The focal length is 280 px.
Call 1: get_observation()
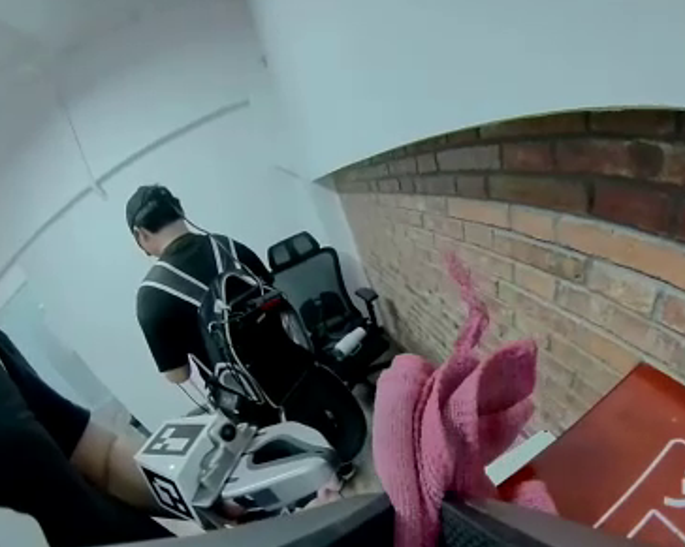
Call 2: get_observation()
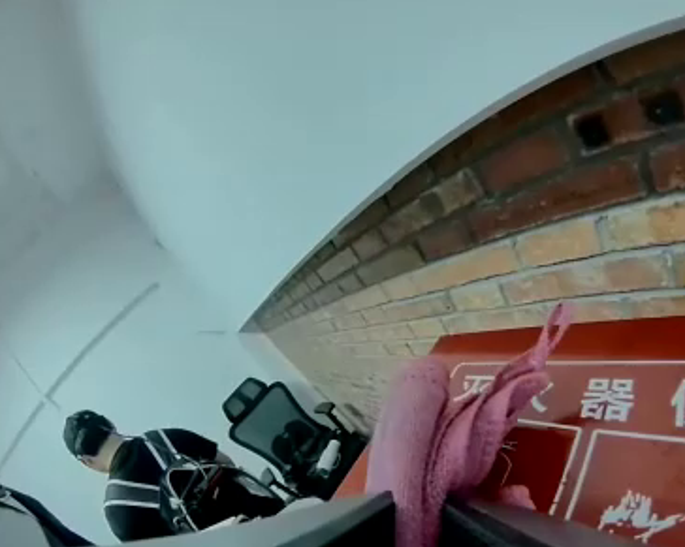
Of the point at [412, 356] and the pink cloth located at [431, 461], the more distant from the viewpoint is the point at [412, 356].
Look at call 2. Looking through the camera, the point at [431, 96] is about 20.8 cm away.
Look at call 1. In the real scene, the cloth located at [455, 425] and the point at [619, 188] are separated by 37.8 cm, point to point.
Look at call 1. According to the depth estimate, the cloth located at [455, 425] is 8.4 cm from the camera.
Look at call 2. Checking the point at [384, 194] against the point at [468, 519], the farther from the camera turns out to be the point at [384, 194].
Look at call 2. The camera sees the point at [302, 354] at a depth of 173.6 cm.
